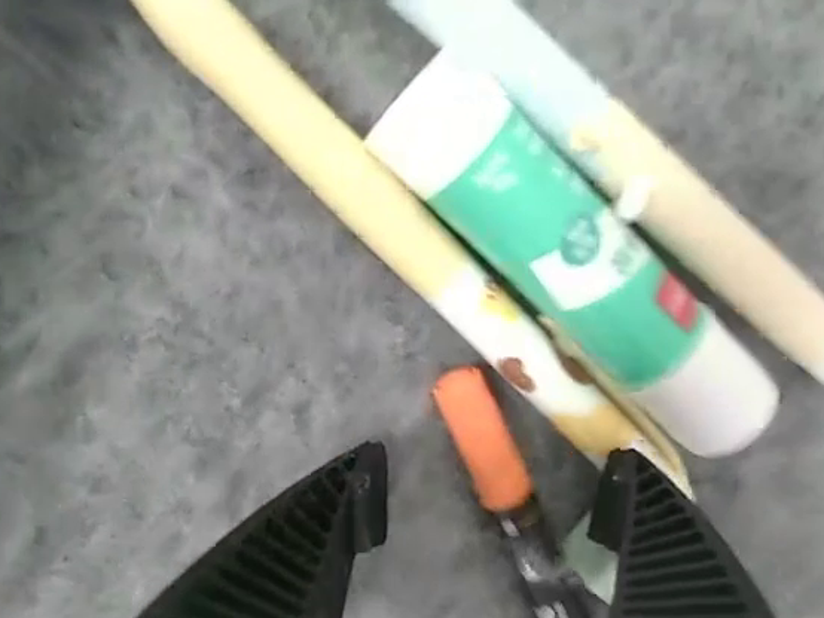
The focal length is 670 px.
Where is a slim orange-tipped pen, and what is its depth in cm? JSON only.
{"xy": [482, 437], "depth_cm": 12.2}
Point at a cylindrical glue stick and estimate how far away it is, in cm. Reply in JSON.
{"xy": [565, 251], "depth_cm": 10.6}
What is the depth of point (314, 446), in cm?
12.5
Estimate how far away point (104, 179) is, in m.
0.11
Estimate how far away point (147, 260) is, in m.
0.11
